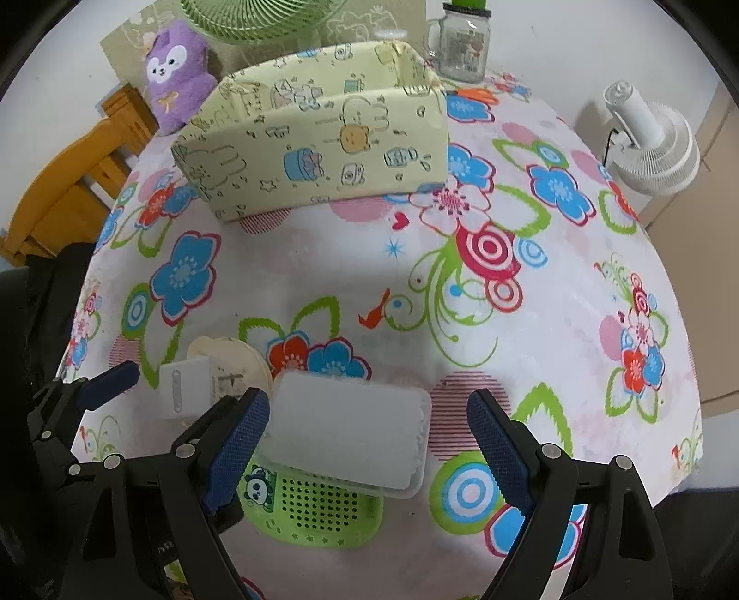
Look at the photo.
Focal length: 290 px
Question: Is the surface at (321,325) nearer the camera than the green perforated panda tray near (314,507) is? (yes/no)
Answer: no

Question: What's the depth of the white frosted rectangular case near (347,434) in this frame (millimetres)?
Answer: Approximately 126 millimetres.

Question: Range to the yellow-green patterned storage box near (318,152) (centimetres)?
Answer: That's 17.1 centimetres.

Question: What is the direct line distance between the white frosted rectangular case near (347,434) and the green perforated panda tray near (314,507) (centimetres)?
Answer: I get 6.4 centimetres.

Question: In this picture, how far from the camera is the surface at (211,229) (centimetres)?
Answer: 23.2 centimetres.

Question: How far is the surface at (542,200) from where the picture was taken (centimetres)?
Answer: Depth: 21.5 centimetres.

